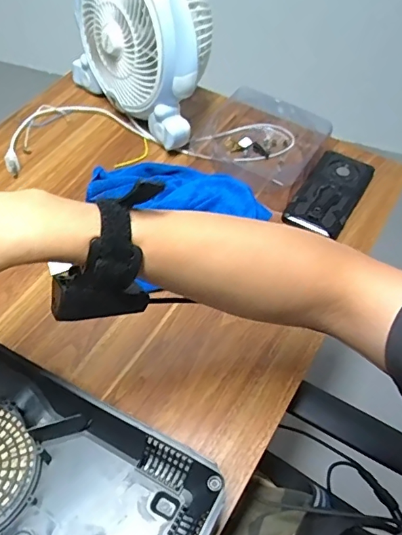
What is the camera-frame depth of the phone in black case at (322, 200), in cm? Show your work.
Opposite edges: (350, 157), (307, 230)
Actual span across the view: about 12.2 cm
Apparent span = sqrt((350 - 307)^2 + (230 - 157)^2) = 85 px
Focal length: about 470 px
Distance = focal length * actual span / apparent span = 470 * 12.2 / 85 = 67.5 cm
